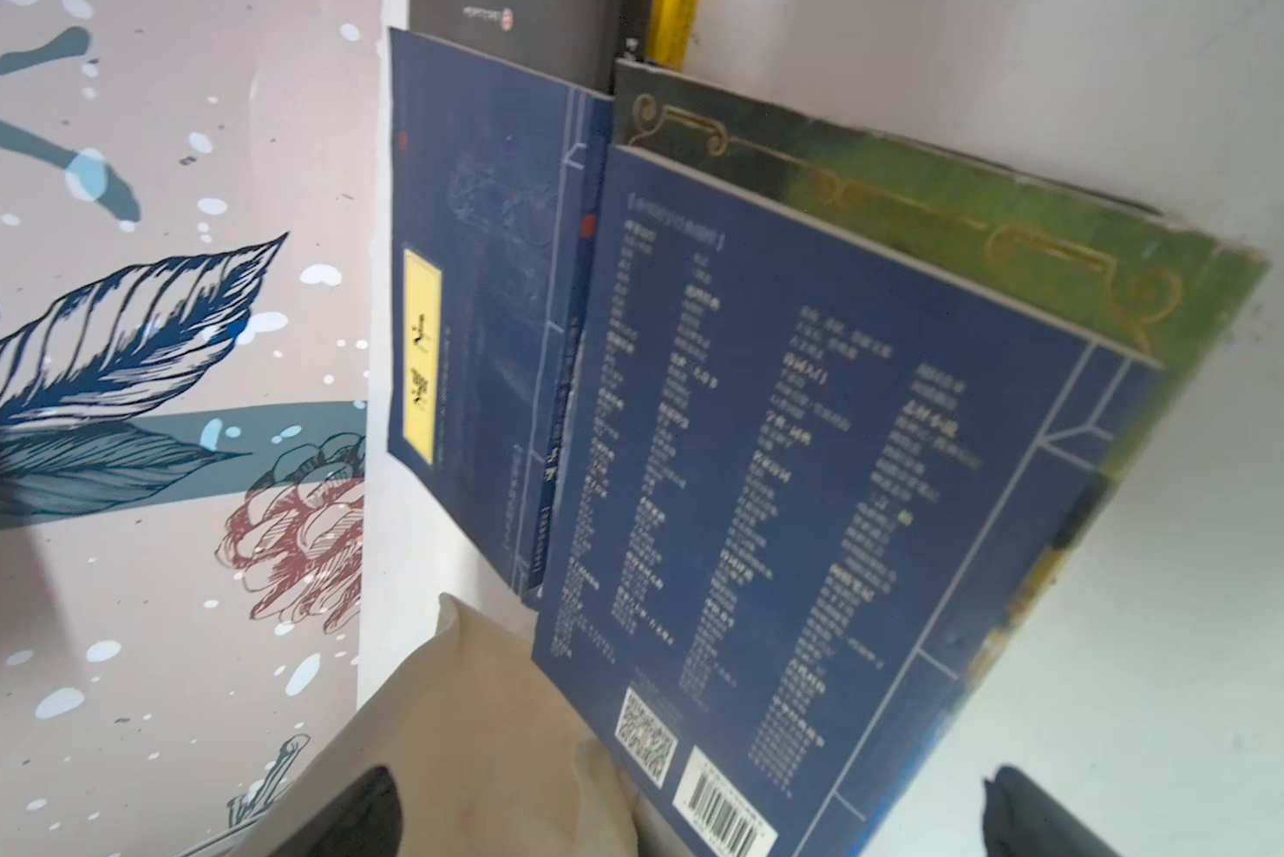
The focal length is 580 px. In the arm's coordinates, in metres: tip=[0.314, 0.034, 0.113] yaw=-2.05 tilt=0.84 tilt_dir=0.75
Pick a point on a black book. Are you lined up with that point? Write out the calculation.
Black book: pixel (554, 23)
Where the gripper would land, going straight down: (874, 664)
Offset right in the image: about -0.125 m
Offset up in the image: about 0.160 m
Image right, in the arm's axes = (cos(yaw), sin(yaw)) = (cos(-2.05), sin(-2.05)) = (-0.461, -0.887)
Image up, in the arm's axes = (-sin(yaw), cos(yaw)) = (0.887, -0.461)
Move = offset right * image right + offset up * image up = -0.125 * (-0.461, -0.887) + 0.160 * (0.887, -0.461) = (0.200, 0.037) m
New position = tip + move = (0.314, 0.034) + (0.200, 0.037) = (0.514, 0.071) m
Length of the move = sqrt(0.200^2 + 0.037^2) = 0.203 m
Lined up (within 0.02 m)? 0.203 >= 0.02, so no
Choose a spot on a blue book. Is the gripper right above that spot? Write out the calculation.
Blue book: pixel (844, 431)
Where the gripper would land, going straight down: (874, 664)
Offset right in the image: about -0.009 m
Offset up in the image: about 0.050 m
Image right, in the arm's axes = (cos(yaw), sin(yaw)) = (cos(-2.05), sin(-2.05)) = (-0.461, -0.887)
Image up, in the arm's axes = (-sin(yaw), cos(yaw)) = (0.887, -0.461)
Move = offset right * image right + offset up * image up = -0.009 * (-0.461, -0.887) + 0.050 * (0.887, -0.461) = (0.048, -0.015) m
New position = tip + move = (0.314, 0.034) + (0.048, -0.015) = (0.362, 0.019) m
Length of the move = sqrt(0.048^2 + (-0.015)^2) = 0.050 m
Lined up (within 0.02 m)? 0.050 >= 0.02, so no
